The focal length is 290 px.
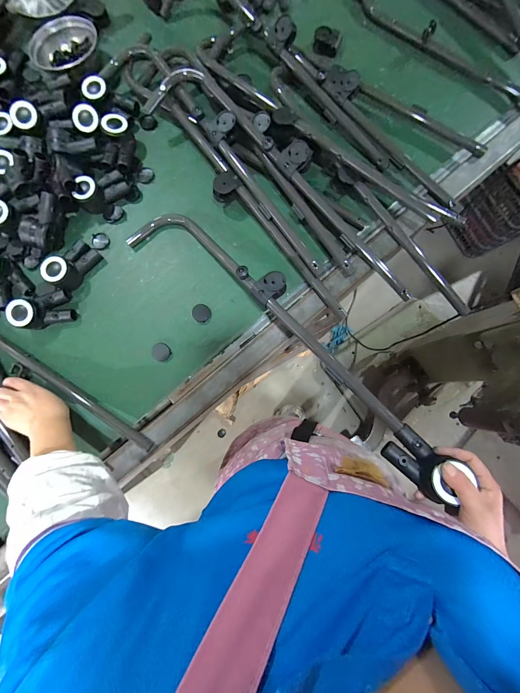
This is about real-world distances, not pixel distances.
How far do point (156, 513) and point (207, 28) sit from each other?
63.40 inches

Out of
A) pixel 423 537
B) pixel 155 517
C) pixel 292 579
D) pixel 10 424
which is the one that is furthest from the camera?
pixel 155 517

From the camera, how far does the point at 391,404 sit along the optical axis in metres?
1.30

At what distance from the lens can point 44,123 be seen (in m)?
0.59

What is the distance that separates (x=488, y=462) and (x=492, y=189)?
120.1cm

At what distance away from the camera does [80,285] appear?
1.930 feet

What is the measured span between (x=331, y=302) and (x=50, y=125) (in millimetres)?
672

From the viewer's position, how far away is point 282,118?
54.6cm

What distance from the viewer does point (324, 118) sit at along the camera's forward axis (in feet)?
2.07

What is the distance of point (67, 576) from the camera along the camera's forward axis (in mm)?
238

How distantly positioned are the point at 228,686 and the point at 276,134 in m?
0.73

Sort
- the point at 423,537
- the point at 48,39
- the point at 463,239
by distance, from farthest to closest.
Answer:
the point at 463,239, the point at 48,39, the point at 423,537

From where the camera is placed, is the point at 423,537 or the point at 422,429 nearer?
the point at 423,537

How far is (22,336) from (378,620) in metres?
0.69

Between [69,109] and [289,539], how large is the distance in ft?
2.74

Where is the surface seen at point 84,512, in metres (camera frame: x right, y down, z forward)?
(-0.191, 0.180, 0.317)

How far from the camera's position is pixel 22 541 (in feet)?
0.96

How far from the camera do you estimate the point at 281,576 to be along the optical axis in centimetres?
18.4

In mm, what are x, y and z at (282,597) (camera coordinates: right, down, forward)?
(14, 152, 176)

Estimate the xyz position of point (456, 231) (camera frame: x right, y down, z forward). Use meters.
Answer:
(0.974, -0.571, 1.446)

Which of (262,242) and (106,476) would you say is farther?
(262,242)

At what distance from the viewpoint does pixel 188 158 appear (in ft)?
2.07

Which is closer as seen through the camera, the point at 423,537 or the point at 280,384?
the point at 423,537
